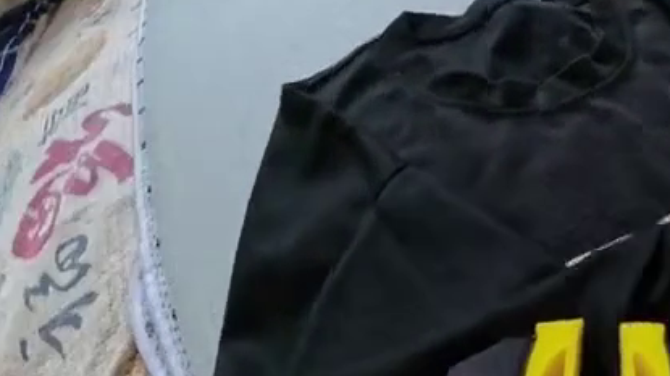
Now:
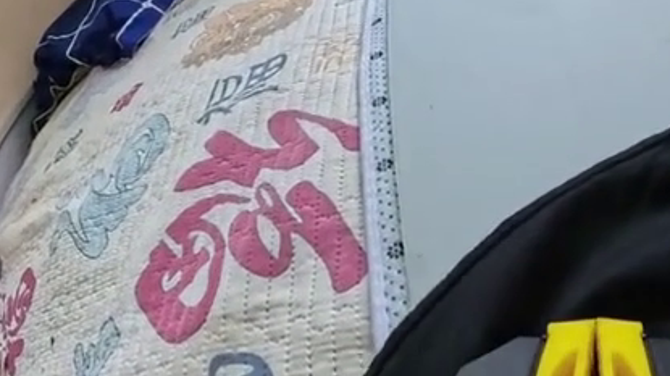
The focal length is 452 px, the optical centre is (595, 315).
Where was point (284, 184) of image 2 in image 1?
[93, 148]
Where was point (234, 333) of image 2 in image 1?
[69, 232]
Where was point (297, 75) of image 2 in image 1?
[98, 91]
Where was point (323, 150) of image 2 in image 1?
[113, 122]
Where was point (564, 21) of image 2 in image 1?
out of view
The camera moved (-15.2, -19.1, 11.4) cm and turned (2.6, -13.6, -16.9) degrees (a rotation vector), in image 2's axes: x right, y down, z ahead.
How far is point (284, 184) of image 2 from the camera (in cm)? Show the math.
Same point in image 1: (93, 148)
Lens distortion: too large to triangulate
Depth ≈ 24.8 cm
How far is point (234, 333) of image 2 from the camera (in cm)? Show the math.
Same point in image 1: (69, 232)
Lens distortion: too large to triangulate
Depth ≈ 20.7 cm
